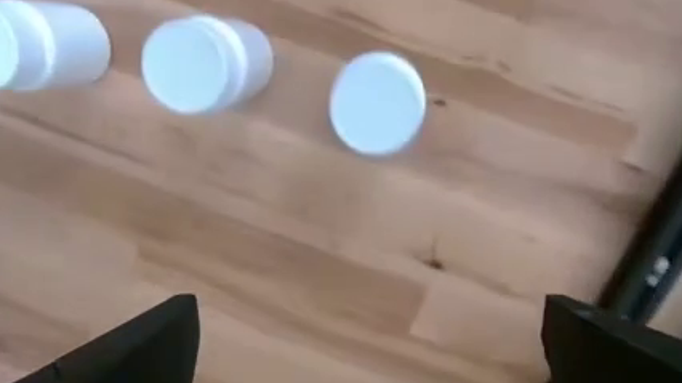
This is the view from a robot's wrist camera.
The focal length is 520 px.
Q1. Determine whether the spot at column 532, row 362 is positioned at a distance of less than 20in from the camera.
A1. Yep

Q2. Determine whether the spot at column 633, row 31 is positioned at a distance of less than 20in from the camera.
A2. Yep

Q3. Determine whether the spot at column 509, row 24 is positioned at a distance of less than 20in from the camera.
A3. Yep

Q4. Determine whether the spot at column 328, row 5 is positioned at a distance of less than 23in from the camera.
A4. Yep

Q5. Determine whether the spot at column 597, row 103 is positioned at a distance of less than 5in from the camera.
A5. Nope

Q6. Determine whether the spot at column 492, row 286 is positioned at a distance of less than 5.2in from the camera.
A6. Nope

